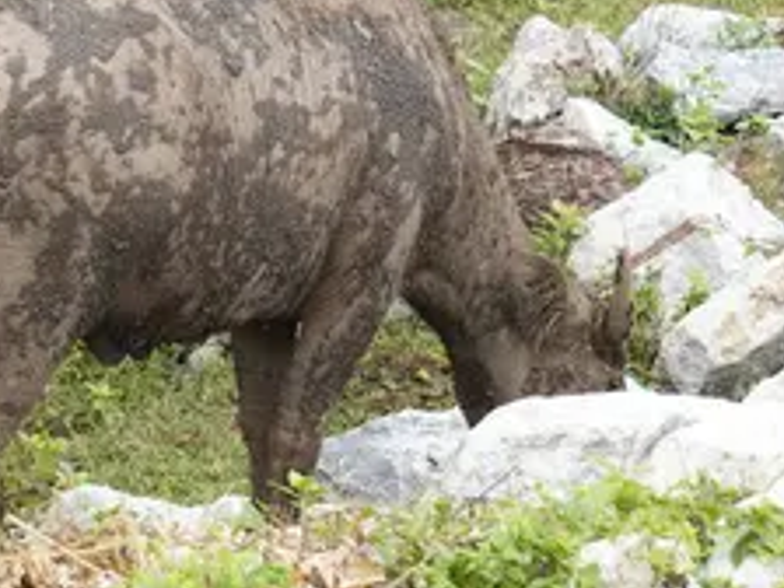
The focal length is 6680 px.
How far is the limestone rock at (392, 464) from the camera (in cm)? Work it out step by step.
Opposite edges: (318, 481), (468, 431)
Actual size: about 35.2 cm
Apparent size = sqrt((468 - 318)^2 + (481 - 431)^2) = 158 px
Depth = focal length * actual size / apparent size = 6680 * 35.2 / 158 = 1488.2 cm
